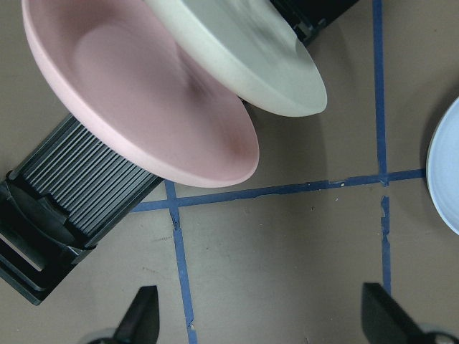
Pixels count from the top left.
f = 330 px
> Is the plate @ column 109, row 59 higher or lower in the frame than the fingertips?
Higher
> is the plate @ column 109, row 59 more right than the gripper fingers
No
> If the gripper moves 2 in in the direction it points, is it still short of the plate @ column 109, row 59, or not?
Yes
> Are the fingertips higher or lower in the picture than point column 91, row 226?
Lower
